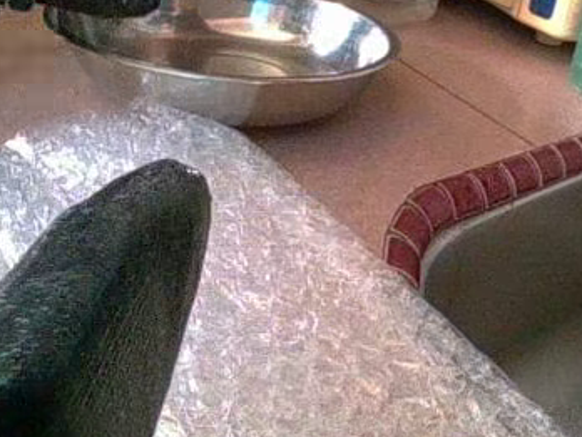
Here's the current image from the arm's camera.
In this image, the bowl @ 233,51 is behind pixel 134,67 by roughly 97mm.
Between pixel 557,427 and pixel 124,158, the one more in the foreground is pixel 557,427.
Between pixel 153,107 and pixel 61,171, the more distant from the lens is pixel 153,107.
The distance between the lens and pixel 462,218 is 279mm.
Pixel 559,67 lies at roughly 390mm from the camera.
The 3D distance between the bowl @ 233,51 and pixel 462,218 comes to 161mm.
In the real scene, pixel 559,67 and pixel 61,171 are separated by 296mm, point to point.
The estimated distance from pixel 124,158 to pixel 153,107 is 38mm.
